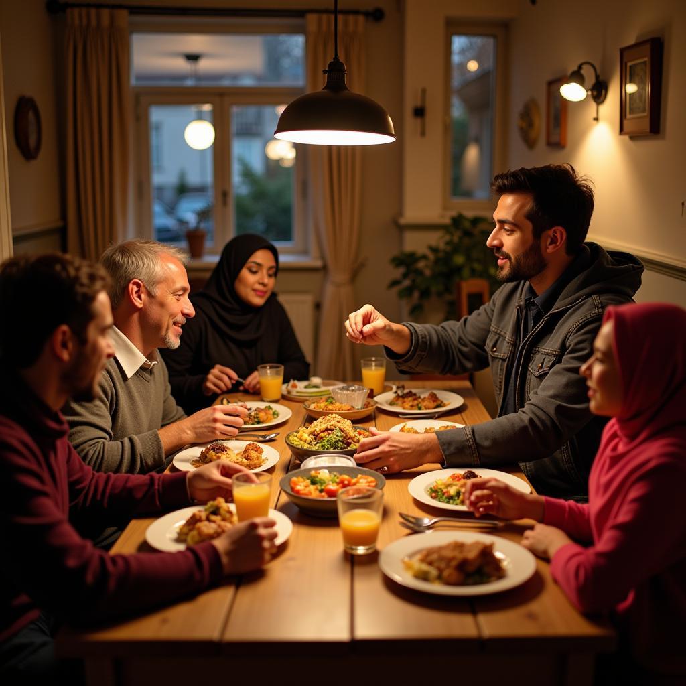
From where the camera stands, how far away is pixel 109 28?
4.82 meters

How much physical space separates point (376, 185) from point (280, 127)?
10.3ft

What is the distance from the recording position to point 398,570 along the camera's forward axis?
4.65 ft

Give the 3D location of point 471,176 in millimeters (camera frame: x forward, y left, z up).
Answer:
(5328, -888, 1146)

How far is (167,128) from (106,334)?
426 centimetres

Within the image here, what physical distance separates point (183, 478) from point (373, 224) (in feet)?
12.3

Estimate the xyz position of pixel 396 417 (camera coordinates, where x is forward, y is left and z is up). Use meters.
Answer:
(2.56, -0.18, -0.24)

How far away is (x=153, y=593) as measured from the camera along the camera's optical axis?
1327 mm

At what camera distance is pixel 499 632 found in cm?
125

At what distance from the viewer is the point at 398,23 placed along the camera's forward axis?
5039mm

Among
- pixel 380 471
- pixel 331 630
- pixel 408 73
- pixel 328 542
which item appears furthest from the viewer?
pixel 408 73

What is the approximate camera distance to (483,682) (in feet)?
4.31

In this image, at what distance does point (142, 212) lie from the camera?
541 centimetres

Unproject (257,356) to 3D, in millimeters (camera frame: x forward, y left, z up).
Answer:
(3533, 390, -63)

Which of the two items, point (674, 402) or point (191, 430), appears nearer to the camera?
point (674, 402)

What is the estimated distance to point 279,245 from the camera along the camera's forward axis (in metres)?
5.53

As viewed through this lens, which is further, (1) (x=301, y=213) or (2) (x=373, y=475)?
(1) (x=301, y=213)

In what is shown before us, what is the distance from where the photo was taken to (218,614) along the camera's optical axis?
132 centimetres

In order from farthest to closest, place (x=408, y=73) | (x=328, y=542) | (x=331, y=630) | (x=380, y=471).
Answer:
(x=408, y=73) → (x=380, y=471) → (x=328, y=542) → (x=331, y=630)

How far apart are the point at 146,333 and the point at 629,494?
1.49 metres

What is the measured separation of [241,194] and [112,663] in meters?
4.49

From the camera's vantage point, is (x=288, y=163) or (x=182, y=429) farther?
(x=288, y=163)

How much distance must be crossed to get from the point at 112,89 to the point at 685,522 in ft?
14.8
